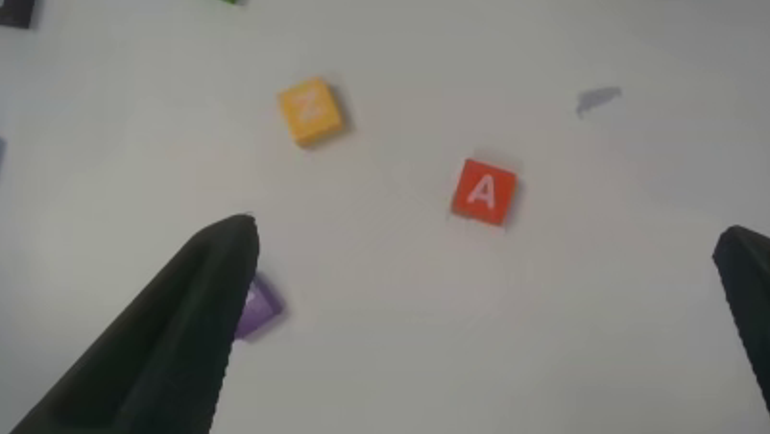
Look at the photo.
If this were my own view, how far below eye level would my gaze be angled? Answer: Roughly 80°
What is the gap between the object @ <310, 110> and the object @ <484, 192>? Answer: Roughly 7.1 centimeters
